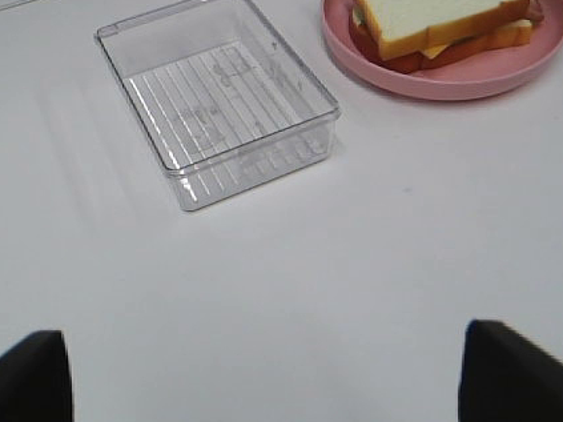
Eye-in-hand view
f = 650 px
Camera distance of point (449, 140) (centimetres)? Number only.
50.7
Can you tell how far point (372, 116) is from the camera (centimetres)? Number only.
52.9
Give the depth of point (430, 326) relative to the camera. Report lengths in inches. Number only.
15.9
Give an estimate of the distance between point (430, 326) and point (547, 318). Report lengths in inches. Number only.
2.8
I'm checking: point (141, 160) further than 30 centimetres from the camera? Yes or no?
Yes
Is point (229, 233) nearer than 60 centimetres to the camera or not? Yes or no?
Yes
